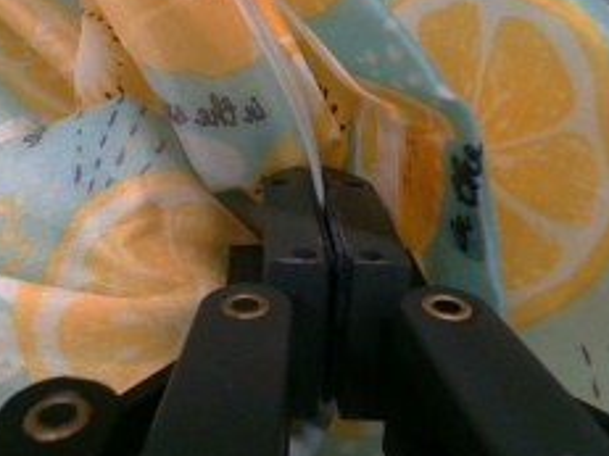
I want to know how far the cloth at pixel (104, 77) is from the camera.

Looks like 9.4 centimetres.

From the camera, how far is pixel (425, 372)?

Approximately 6.4 centimetres.

Which would the camera see as farther away: pixel (470, 341) or pixel (40, 254)?

Pixel (40, 254) lies farther out.

i need the depth for pixel (560, 330)

The camera is 8.9 centimetres from pixel (560, 330).

the camera and pixel (491, 35) more than 5 centimetres apart? (Y/N)

Y

Which one is more distant from the lens: pixel (412, 220) or pixel (391, 346)?

Pixel (412, 220) is the more distant one.

